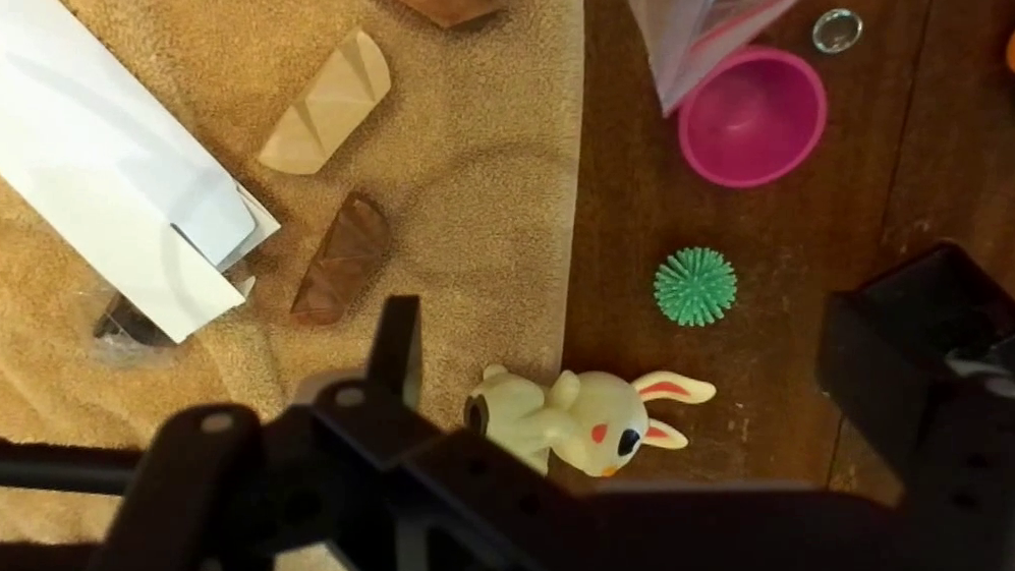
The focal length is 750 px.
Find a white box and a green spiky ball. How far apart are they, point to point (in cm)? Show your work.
White box: pixel (33, 104), depth: about 26.0 cm
Green spiky ball: pixel (693, 287), depth: about 35.5 cm
Offset in the image plane: about 26.7 cm
Depth offset = 35.5 - 26.0 = 9.5 cm
Distance = sqrt(offset in the image plane^2 + depth offset^2) = sqrt(26.7^2 + 9.5^2) = 28.3 cm
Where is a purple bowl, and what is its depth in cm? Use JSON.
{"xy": [750, 116], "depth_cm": 33.5}
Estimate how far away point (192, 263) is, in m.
0.281
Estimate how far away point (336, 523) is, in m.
0.116
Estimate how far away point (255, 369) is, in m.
0.371
